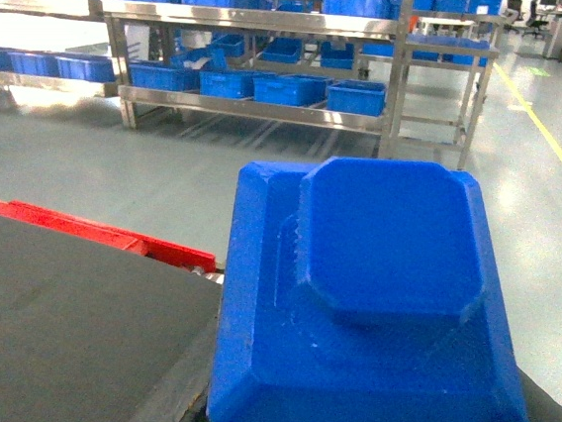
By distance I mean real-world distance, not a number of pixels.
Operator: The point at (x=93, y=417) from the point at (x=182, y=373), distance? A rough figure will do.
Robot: Approximately 12 inches.
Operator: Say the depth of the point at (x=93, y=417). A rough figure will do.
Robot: Roughly 12 inches from the viewpoint.
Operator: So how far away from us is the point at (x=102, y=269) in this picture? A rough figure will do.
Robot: The camera is 18 inches from the point at (x=102, y=269).
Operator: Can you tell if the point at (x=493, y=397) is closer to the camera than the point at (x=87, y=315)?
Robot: Yes
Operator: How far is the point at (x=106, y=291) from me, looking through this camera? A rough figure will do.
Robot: 17 inches, roughly.
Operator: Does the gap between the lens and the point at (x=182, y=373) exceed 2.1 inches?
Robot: Yes
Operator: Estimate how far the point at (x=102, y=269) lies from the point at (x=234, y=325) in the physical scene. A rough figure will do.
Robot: Just about 17 inches.
